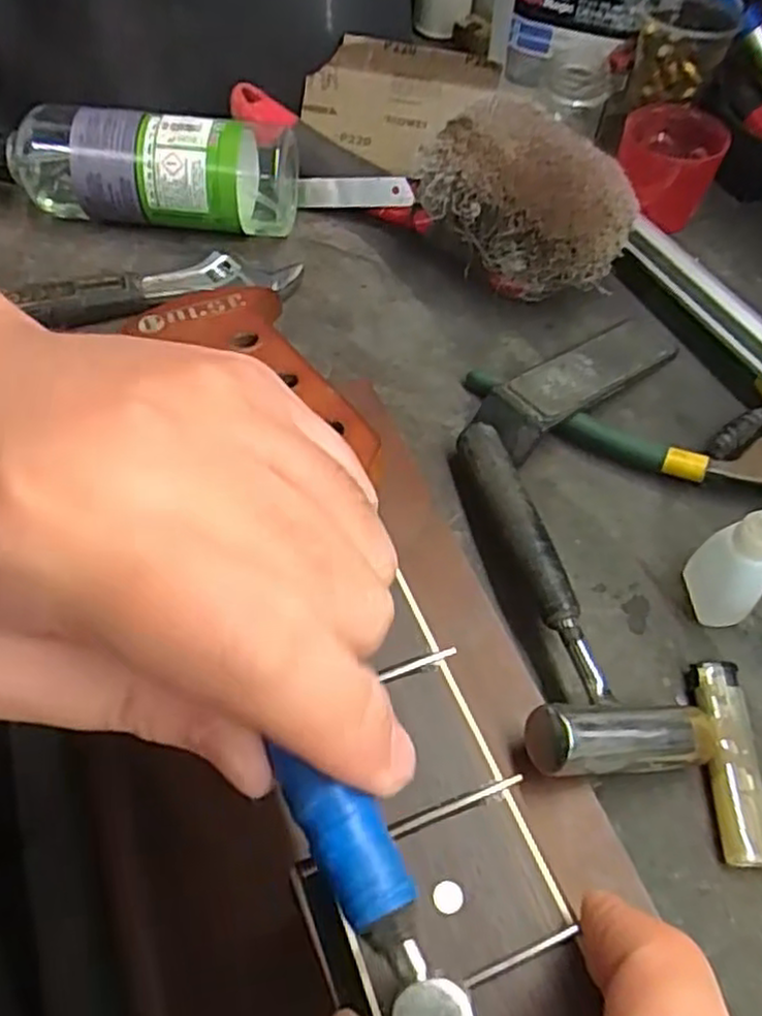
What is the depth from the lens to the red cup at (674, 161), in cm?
49.3
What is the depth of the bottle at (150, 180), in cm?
46.2
